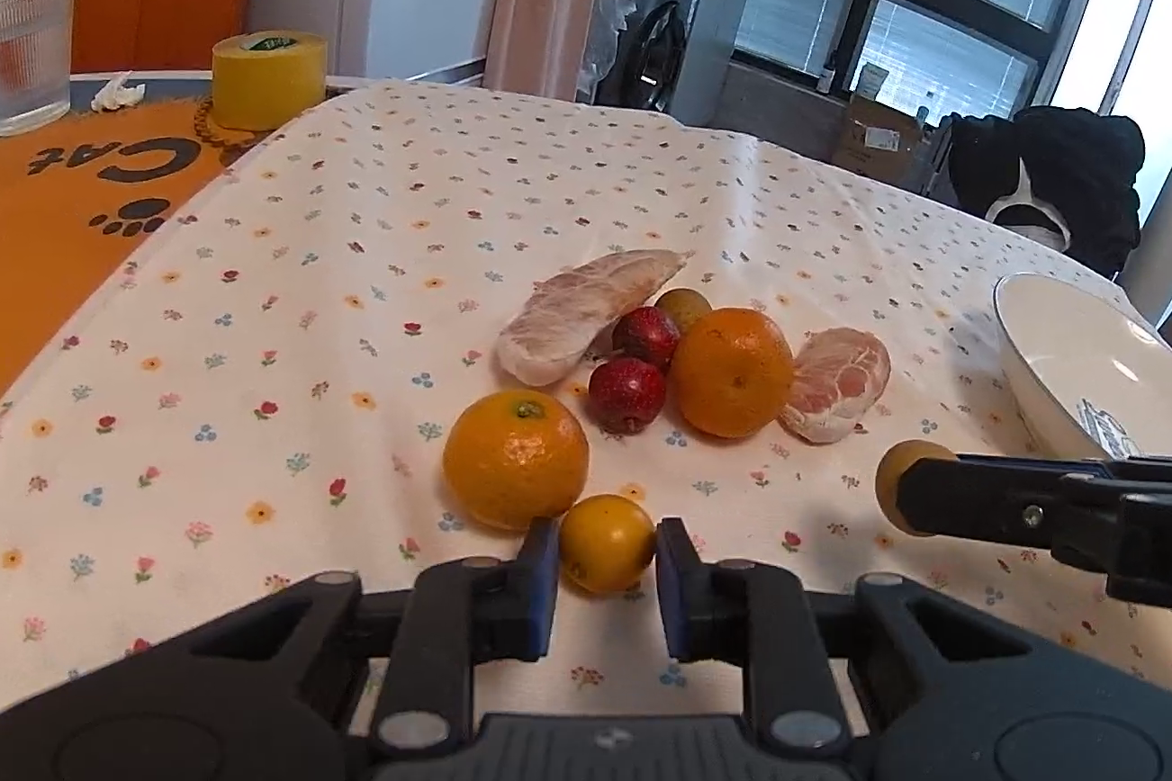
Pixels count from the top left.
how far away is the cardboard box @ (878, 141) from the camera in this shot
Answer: 224.0 cm
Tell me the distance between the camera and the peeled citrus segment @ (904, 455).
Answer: 16.9 cm
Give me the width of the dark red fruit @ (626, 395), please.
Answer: 2.5 cm
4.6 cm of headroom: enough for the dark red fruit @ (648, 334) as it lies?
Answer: yes
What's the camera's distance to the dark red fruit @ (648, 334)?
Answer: 23.1 cm
